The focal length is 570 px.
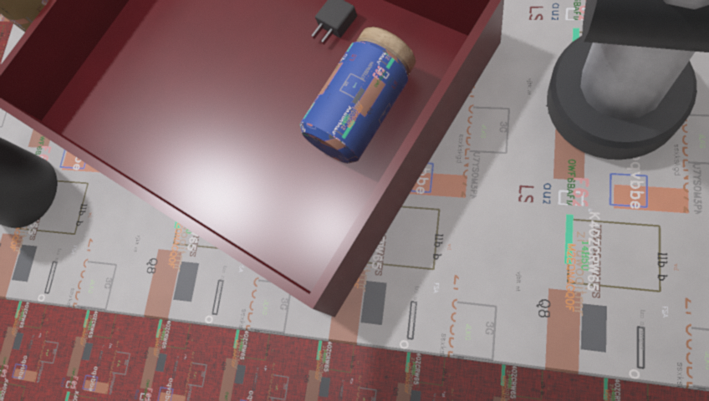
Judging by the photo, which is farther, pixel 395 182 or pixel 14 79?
pixel 14 79

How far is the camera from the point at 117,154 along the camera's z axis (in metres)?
0.591

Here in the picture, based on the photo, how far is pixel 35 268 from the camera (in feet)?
1.891

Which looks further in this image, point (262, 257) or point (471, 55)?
point (262, 257)

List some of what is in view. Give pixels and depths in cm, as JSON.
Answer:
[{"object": "jar", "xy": [359, 95], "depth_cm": 49.0}, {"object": "plug", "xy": [334, 18], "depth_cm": 56.4}]

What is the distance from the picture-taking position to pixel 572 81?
0.485m

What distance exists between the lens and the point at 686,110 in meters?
0.460

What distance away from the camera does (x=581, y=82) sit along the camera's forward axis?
0.480 m

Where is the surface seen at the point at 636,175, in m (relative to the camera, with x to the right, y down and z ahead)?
(0.239, -0.021, 0.487)

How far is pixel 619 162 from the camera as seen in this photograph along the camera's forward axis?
493 millimetres

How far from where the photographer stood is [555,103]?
1.592 ft

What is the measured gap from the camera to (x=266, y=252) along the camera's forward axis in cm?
53.0

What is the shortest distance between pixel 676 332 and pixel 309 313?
298 mm

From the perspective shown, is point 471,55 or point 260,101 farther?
point 260,101

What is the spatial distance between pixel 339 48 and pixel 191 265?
25.8cm

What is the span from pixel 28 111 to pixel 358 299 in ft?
1.320

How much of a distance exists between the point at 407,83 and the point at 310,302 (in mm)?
237

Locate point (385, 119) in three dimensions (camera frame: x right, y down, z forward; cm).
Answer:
(3.0, -7.7, 54.4)
